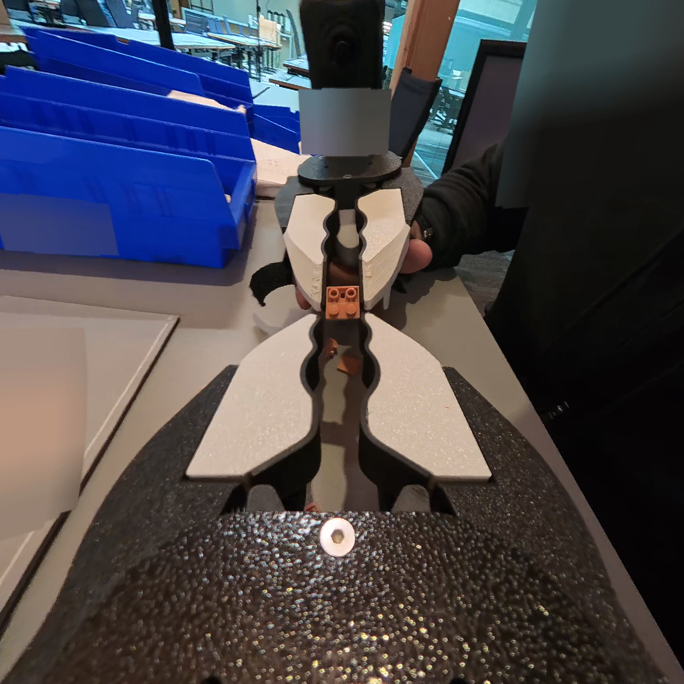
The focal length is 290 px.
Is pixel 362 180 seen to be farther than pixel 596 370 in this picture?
No

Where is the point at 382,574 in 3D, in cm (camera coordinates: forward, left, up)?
(4.5, -0.6, -3.6)

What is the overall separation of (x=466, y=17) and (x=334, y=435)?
5.695 metres

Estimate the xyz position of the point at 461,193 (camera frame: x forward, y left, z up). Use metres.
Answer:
(0.348, -0.145, 0.180)

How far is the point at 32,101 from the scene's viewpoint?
0.326 m

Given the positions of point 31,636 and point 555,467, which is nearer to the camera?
point 31,636

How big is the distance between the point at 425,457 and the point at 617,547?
24.2 centimetres

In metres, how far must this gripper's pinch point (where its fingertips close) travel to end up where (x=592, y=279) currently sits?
0.222

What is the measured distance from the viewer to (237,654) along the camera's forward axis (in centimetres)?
3.8

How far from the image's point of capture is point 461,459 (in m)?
0.066

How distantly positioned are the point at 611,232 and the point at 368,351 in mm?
244

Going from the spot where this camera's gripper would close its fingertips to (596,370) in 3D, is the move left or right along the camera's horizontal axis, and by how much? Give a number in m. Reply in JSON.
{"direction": "right", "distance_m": 0.197}

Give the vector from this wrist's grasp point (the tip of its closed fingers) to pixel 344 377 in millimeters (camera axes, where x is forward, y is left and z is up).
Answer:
(85, -3, -39)

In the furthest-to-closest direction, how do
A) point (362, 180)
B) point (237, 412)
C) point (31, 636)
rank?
point (362, 180), point (31, 636), point (237, 412)

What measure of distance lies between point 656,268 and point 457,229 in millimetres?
185

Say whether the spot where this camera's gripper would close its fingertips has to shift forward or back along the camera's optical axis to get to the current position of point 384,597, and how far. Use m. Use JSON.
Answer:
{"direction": "back", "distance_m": 0.100}

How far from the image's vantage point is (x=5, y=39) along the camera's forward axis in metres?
1.525

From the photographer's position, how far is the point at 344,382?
0.736ft

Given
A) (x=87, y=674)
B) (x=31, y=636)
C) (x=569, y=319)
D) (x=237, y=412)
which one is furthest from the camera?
(x=569, y=319)

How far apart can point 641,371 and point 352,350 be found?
202 millimetres

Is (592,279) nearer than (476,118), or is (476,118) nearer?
(592,279)

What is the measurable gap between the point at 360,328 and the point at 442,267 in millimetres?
304

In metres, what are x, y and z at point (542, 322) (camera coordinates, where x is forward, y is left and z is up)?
(0.272, -0.189, 0.019)

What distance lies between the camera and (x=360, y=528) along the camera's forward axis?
0.165ft

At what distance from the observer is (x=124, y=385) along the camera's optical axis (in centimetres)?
18.7

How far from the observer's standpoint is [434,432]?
0.238 ft

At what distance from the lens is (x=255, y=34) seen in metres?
4.629
